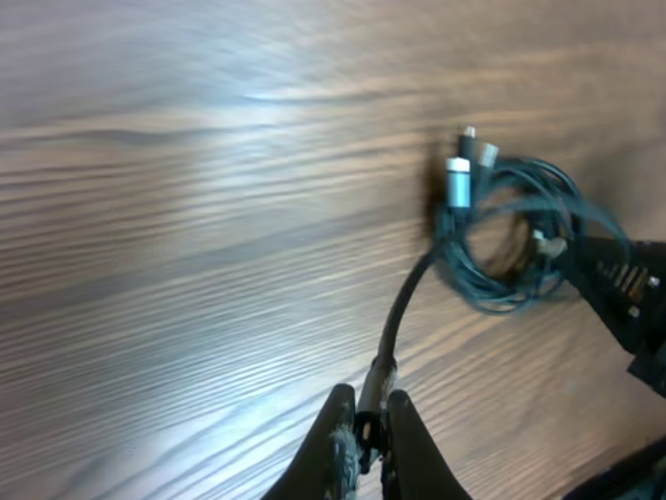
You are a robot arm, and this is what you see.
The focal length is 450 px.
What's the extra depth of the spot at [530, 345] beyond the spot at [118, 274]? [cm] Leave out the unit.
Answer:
9.8
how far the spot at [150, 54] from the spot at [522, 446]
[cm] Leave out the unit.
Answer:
36.8
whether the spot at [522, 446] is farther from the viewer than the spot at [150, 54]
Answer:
yes
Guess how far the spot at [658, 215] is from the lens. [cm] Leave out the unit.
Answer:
34.6
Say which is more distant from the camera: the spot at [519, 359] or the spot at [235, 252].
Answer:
spot at [519, 359]
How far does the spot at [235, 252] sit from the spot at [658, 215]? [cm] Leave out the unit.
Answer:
33.7
